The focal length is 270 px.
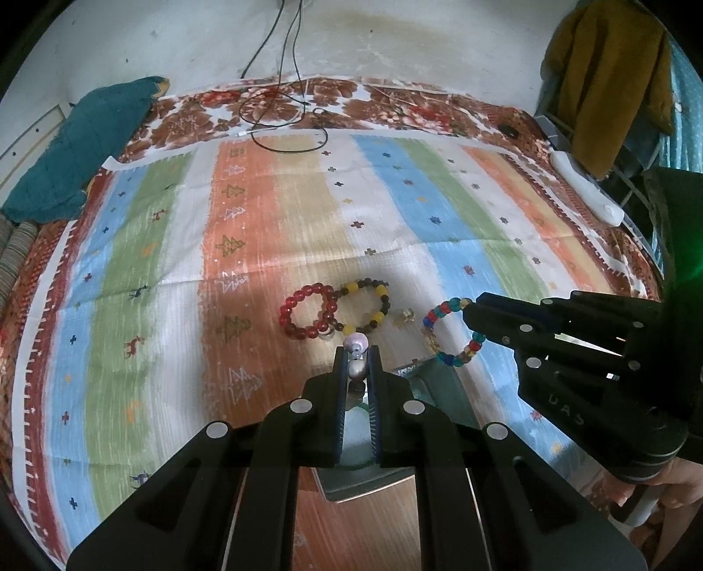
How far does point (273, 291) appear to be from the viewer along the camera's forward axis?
12.45 inches

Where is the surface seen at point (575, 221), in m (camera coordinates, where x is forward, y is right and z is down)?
(0.596, 0.663, -0.208)

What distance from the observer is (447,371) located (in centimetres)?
23.1

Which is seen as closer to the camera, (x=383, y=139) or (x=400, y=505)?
(x=400, y=505)

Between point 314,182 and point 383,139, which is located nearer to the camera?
point 314,182

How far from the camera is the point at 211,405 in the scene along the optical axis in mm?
221

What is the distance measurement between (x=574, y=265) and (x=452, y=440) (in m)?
0.625

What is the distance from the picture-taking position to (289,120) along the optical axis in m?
0.605

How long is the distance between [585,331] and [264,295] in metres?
0.313

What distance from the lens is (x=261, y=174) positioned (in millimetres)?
449

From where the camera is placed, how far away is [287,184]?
1.444 feet

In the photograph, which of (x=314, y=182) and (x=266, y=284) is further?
(x=314, y=182)

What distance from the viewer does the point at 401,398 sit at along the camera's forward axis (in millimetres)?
87

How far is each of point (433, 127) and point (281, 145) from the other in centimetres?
50.2

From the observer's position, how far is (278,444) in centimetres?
6.2

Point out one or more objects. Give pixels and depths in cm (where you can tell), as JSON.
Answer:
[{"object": "bed", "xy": [273, 247], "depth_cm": 35.6}, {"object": "multicoloured bracelet", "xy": [448, 328]}, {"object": "dark bracelet", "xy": [363, 305]}, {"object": "red bracelet", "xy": [307, 310]}]

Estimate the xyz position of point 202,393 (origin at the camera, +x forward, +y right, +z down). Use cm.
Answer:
(22.6, -15.4, 10.4)

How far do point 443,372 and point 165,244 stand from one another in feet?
1.329
